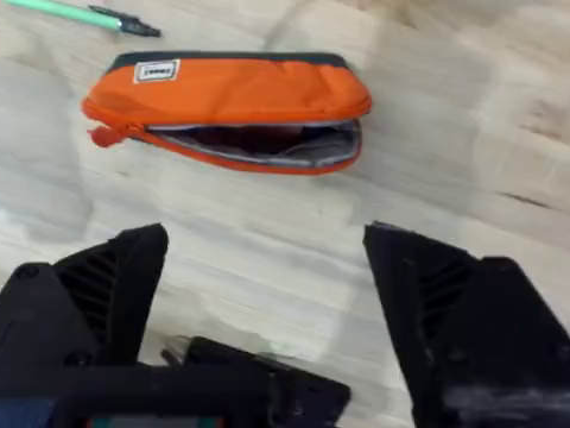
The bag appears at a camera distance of 30.9 cm.
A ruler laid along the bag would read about 22.2 cm.
